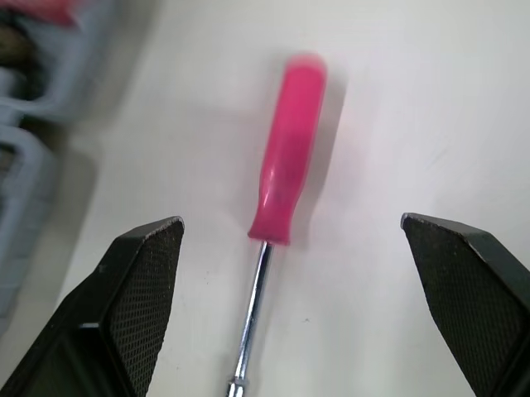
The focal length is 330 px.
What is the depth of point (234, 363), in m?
0.140
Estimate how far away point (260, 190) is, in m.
0.141
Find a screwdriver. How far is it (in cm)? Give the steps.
Location: (290, 146)
Endpoints: (254, 222), (289, 230)
Size in the image = √((289 − 254)² + (230 − 222)²) = 36 px
Real size ≈ 1.6 cm
Distance from the camera = focal length × real size ÷ size in the image = 330 × 1.6 ÷ 36 = 14.7 cm
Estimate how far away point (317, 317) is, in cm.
14.2
